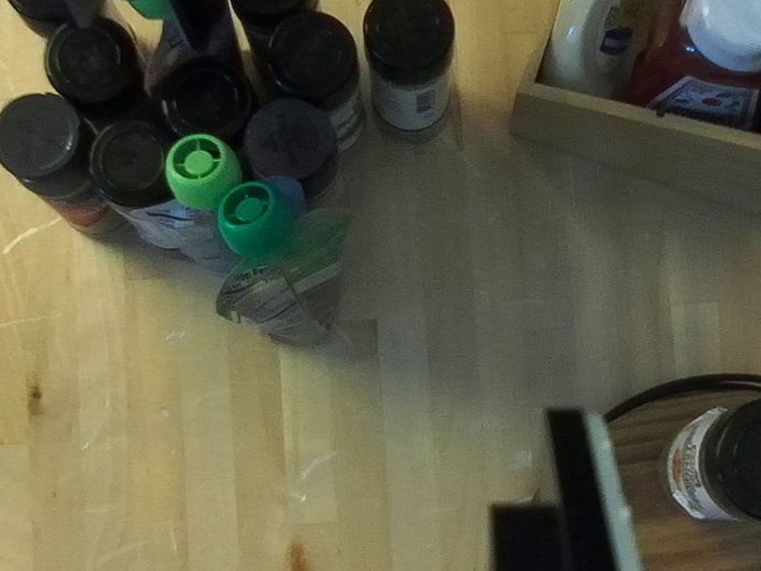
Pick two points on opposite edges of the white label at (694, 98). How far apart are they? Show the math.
True span ~ 4.8 cm
Endpoints: (661, 93), (754, 109)
Apparent span = sqrt((754 - 661)**2 + (109 - 93)**2) = 94 px
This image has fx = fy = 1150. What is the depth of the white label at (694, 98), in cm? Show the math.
Depth = focal length * true span / apparent span = 1150 * 4.8 / 94 = 58.7 cm
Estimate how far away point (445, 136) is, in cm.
65.9
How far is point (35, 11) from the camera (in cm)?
55.0
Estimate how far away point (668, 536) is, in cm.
62.0
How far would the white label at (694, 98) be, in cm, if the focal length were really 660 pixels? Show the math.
Depth = focal length * true span / apparent span = 660 * 4.8 / 94 = 33.7 cm
